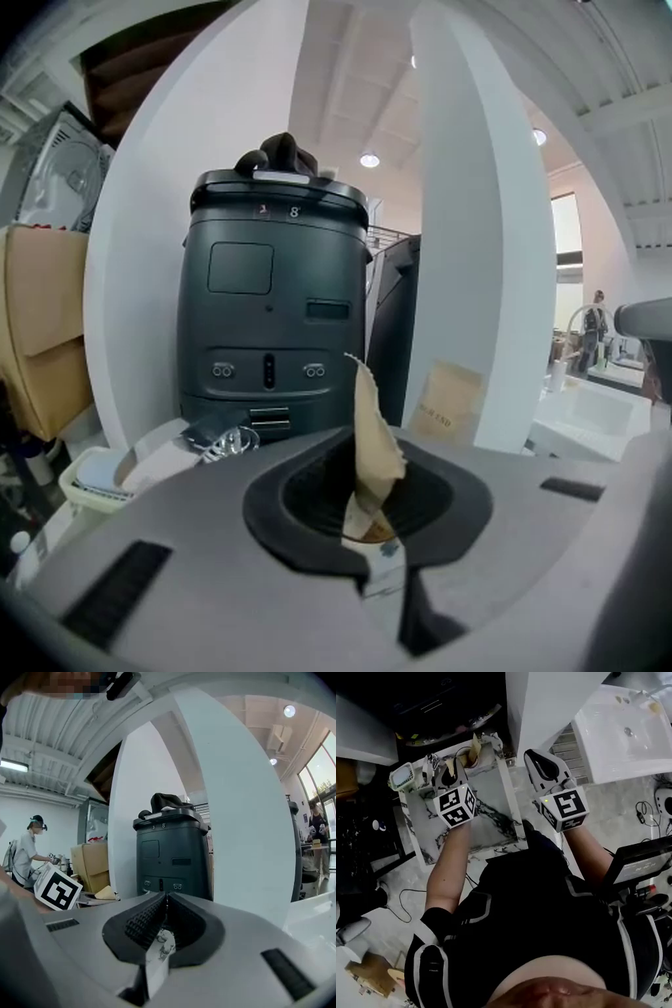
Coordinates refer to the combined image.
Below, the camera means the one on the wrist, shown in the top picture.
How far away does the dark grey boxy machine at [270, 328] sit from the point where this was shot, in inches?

approximately 18.7 in

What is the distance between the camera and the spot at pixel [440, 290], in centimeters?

approximately 36.4 cm

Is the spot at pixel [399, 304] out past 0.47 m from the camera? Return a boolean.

true

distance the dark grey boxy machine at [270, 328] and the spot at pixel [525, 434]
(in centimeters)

approximately 62.7 cm

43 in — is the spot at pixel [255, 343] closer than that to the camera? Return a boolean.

true

